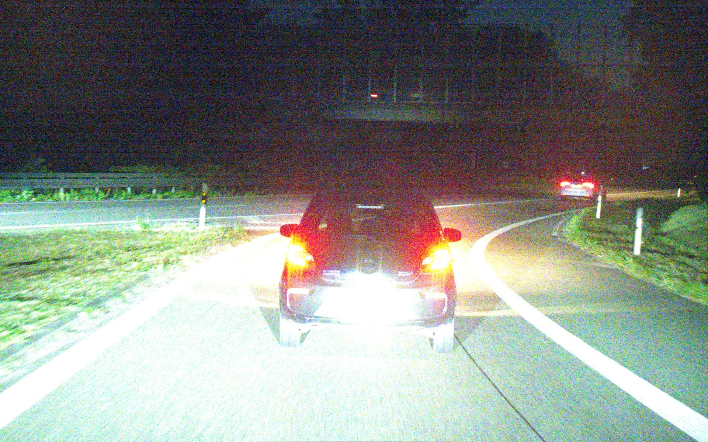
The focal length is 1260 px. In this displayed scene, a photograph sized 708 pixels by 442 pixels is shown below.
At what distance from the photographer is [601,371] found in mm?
10962

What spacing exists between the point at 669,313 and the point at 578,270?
737cm

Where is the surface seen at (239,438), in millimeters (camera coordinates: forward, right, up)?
(7655, -679, -1336)

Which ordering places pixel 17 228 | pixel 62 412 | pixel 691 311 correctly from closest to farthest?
pixel 62 412, pixel 691 311, pixel 17 228

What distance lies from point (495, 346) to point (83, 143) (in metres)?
65.0

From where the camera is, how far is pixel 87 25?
71098mm

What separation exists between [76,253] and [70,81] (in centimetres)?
4738

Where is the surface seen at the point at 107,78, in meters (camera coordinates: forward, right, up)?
(70.85, -13.69, 7.68)

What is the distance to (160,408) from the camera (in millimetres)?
8520

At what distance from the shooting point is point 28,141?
70601mm

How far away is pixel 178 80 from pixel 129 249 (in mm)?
54411

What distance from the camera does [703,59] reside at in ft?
125

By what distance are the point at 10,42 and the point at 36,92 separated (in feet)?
12.3

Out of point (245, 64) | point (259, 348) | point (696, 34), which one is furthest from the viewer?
point (245, 64)

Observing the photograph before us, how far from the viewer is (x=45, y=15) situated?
215ft

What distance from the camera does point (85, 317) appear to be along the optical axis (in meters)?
13.0

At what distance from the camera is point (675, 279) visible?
851 inches

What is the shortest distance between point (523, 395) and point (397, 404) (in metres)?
1.20

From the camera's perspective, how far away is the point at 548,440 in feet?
25.6

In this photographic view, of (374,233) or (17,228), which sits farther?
(17,228)

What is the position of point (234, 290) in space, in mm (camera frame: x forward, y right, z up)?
(16821, -1561, -977)

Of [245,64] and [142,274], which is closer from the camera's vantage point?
[142,274]

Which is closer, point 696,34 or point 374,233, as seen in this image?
point 374,233
